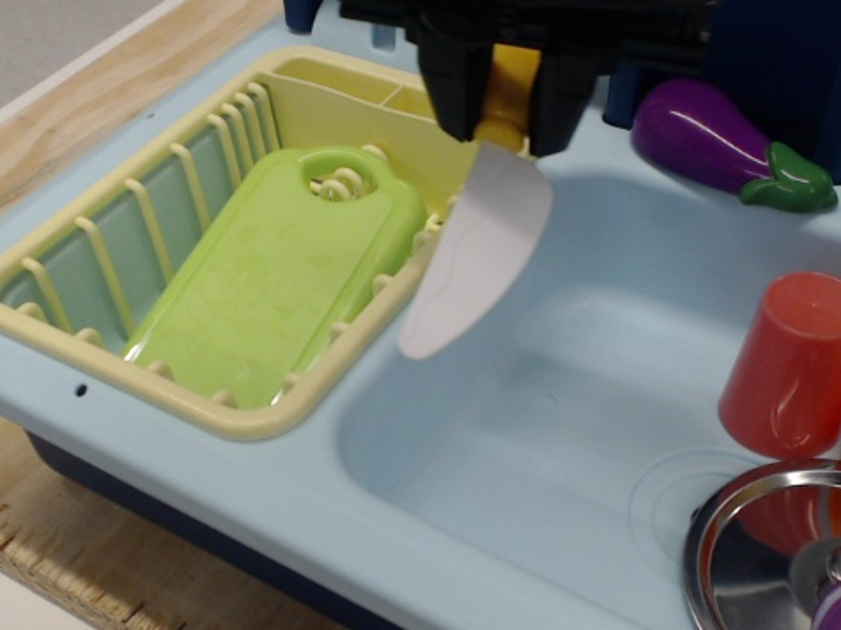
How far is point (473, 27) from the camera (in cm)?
29.3
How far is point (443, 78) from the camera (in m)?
0.301
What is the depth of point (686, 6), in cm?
26.5
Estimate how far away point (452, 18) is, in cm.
28.8
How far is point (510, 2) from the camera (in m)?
0.268
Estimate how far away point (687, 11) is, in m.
0.267
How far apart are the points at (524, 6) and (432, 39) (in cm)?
3.0
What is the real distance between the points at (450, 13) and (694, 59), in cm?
6.6
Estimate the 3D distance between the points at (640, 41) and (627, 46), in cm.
0.4
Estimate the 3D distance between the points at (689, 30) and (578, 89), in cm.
3.2
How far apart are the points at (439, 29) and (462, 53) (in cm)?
1.2
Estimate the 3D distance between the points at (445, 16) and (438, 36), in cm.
0.5
